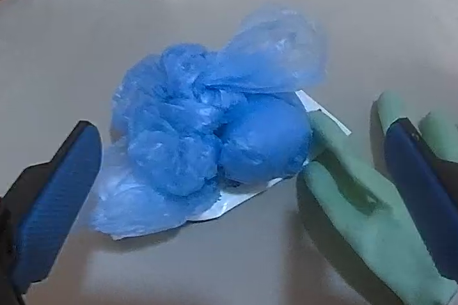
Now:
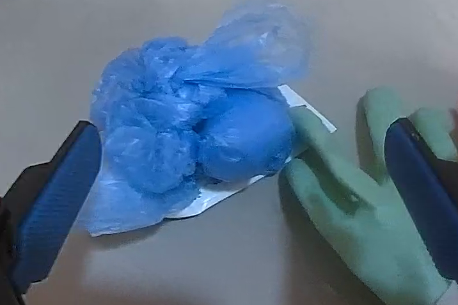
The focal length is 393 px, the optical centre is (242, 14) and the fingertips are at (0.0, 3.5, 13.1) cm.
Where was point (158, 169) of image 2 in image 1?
[182, 173]
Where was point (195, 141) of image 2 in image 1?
[217, 145]
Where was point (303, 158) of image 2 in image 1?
[320, 160]
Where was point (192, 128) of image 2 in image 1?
[213, 132]
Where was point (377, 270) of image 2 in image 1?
[395, 268]
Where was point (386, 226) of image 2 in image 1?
[403, 226]
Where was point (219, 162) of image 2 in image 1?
[241, 165]
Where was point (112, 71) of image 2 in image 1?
[133, 77]
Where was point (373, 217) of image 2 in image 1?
[390, 217]
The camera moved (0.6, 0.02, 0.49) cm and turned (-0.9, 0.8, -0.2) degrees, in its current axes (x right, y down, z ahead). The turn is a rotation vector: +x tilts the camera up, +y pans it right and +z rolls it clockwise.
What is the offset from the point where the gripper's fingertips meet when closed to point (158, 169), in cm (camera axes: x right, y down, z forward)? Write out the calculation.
In image 1: (182, 173)
Lens distortion: too large to triangulate
Estimated depth: about 13.9 cm
Right of the camera: about -3.2 cm
Down from the camera: about 5.9 cm
Offset = (right, down, depth) - fingertips = (-3.2, 5.9, 13.9) - (0.0, 3.5, 13.1) = (-3.2, 2.4, 0.8) cm
If I closed now, would that point be between the fingertips? no
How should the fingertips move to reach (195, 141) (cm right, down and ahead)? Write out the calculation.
In image 1: (217, 145)
Lens distortion: too large to triangulate
Estimated depth: about 15.1 cm
Right of the camera: about -1.9 cm
Down from the camera: about 5.1 cm
Offset = (right, down, depth) - fingertips = (-1.9, 5.1, 15.1) - (0.0, 3.5, 13.1) = (-1.9, 1.6, 2.0) cm
If I closed now, would that point be between the fingertips? no
